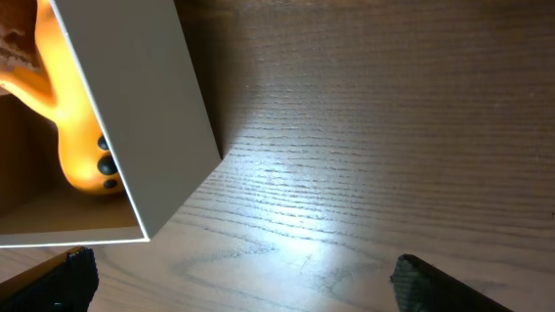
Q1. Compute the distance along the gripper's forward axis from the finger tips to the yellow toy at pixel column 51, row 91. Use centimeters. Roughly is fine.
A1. about 12 centimeters

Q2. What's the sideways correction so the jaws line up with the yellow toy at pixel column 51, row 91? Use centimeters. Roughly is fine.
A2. 12 centimeters to the left

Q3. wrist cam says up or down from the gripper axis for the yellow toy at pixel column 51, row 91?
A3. up

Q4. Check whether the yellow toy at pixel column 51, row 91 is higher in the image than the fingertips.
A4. yes

